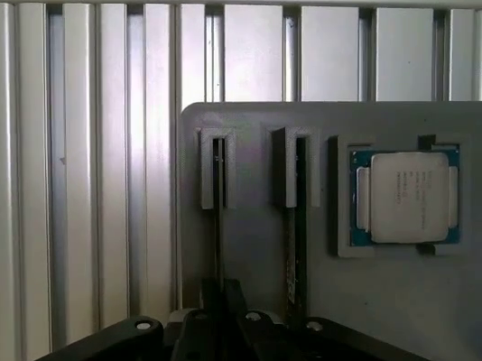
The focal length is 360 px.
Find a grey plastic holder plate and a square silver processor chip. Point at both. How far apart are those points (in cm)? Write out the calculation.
Grey plastic holder plate: at (411, 298), depth ≈ 17.8 cm
Square silver processor chip: at (411, 185), depth ≈ 16.3 cm
Offset across the image ≈ 5.8 cm
Depth offset = 17.8 - 16.3 = 1.5 cm
Straight-line distance = √(offset across the image² + depth offset²) = √(5.8² + 1.5²) = 6.0 cm
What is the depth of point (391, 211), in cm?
16.3
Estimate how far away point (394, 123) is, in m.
0.18
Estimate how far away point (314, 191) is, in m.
0.15
